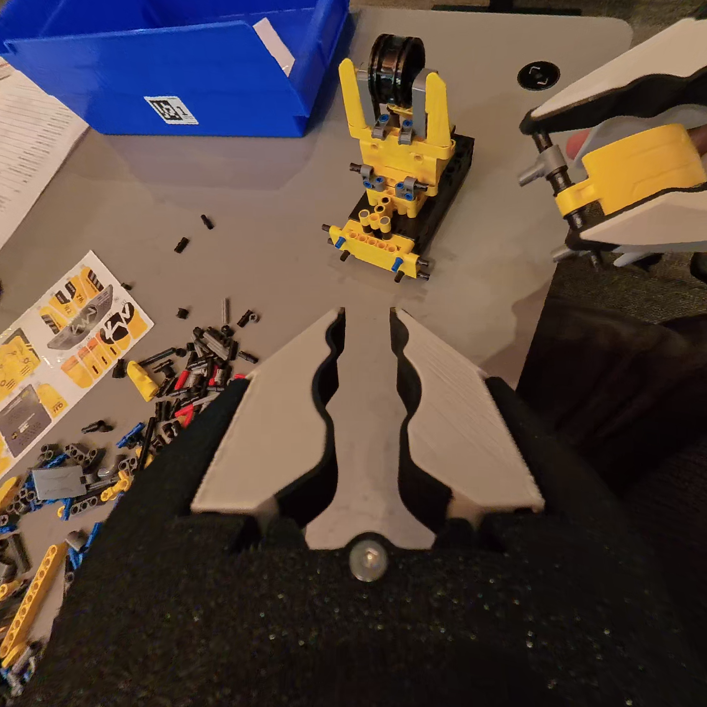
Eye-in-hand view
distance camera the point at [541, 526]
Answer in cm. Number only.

6.0

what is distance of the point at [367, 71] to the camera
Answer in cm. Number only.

18.0

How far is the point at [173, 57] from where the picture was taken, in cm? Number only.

27.2

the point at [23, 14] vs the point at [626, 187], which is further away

point at [23, 14]

